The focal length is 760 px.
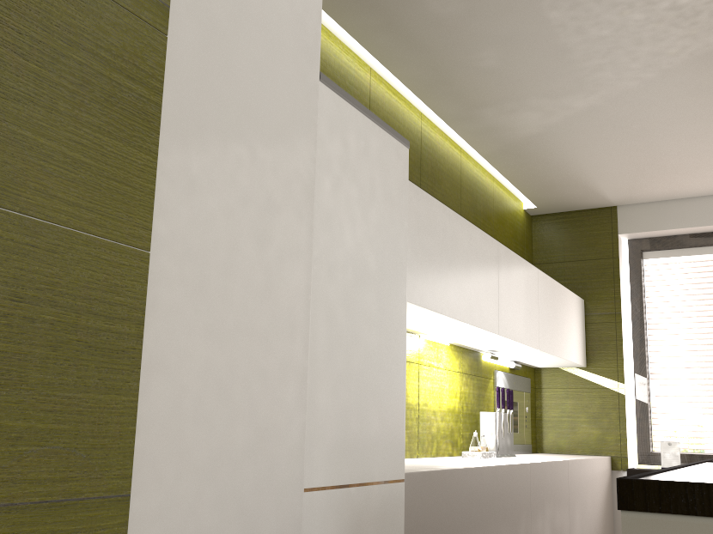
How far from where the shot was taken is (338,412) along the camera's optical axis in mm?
1870

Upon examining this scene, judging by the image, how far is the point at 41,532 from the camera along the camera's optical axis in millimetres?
1093

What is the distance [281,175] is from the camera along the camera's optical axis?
1725 mm

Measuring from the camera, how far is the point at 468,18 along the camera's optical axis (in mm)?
2767

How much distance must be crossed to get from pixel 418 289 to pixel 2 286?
1759mm

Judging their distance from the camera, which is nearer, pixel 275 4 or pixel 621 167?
pixel 275 4

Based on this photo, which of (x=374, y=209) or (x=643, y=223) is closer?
(x=374, y=209)

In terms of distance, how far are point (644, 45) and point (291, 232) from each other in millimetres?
1879

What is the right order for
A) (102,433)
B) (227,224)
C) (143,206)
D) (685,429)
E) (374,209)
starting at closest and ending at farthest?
(102,433) → (143,206) → (227,224) → (374,209) → (685,429)

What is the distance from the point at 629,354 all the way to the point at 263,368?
12.8 feet

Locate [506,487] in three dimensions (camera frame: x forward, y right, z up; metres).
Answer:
(2.94, 0.58, -0.85)

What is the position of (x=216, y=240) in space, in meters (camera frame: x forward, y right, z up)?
(1.50, -0.28, 0.05)

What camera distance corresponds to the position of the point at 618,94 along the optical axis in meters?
3.35

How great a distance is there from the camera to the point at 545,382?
4971 millimetres

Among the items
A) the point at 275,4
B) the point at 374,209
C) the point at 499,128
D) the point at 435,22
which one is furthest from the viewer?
the point at 499,128

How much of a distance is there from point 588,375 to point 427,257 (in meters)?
2.52

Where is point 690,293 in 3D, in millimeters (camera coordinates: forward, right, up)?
(4850, 2103, -166)

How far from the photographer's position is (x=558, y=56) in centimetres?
303

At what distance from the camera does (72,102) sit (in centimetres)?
121

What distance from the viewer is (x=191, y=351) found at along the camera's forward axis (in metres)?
1.41

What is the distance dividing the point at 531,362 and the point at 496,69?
6.95 feet

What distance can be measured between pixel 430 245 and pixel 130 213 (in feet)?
5.38

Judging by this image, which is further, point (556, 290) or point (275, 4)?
point (556, 290)
